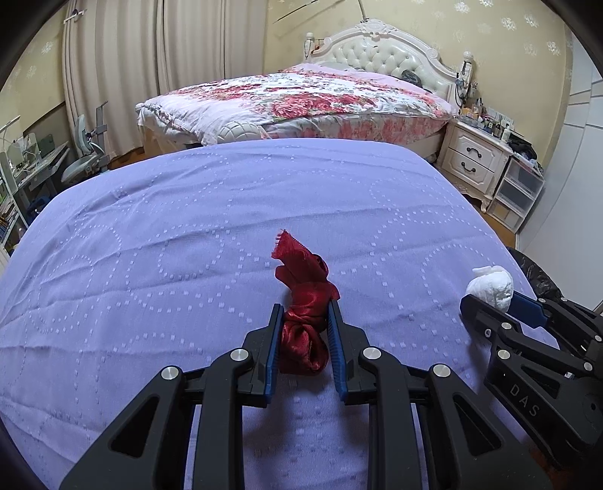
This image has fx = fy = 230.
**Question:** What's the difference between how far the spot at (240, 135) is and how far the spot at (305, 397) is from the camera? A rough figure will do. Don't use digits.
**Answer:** Twenty-seven centimetres

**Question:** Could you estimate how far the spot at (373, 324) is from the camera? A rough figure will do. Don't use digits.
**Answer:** Thirteen centimetres

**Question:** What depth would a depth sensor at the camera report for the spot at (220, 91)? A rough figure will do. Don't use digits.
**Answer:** Eighty centimetres

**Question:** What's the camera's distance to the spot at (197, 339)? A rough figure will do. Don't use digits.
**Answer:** Twelve centimetres

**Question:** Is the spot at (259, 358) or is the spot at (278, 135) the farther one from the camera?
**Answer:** The spot at (278, 135)

